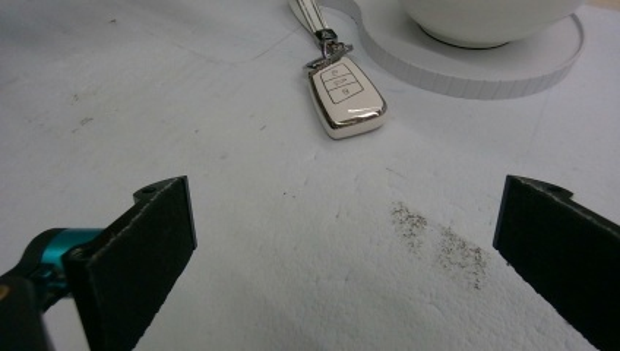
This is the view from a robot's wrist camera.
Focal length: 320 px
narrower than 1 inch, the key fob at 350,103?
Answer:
No.
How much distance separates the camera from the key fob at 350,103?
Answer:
196 millimetres.
